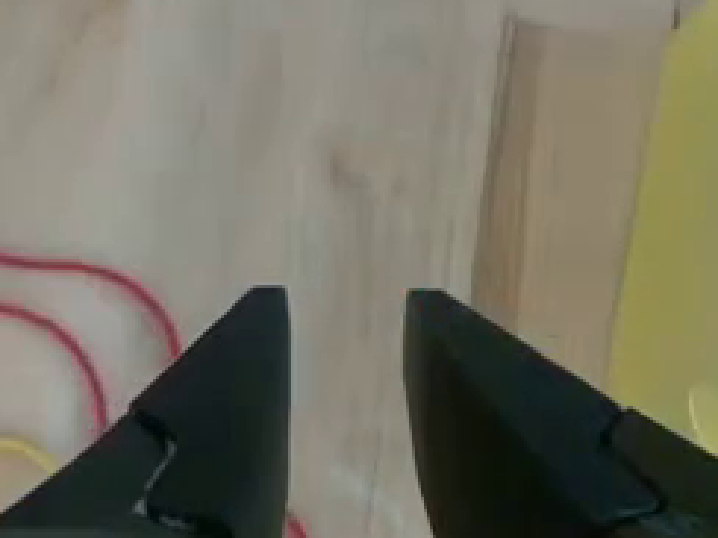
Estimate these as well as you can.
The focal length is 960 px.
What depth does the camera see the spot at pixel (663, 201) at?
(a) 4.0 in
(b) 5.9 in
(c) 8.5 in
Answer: (c) 8.5 in
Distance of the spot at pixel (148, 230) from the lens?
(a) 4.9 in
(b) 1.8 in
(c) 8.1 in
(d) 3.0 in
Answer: (c) 8.1 in
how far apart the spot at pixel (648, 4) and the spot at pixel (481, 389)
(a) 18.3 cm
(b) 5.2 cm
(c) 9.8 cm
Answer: (a) 18.3 cm
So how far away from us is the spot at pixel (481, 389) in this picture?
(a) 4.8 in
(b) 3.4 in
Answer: (b) 3.4 in
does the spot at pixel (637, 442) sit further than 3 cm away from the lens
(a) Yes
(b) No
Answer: (a) Yes
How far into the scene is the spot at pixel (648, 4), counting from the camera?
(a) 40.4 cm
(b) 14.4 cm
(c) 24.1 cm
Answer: (c) 24.1 cm
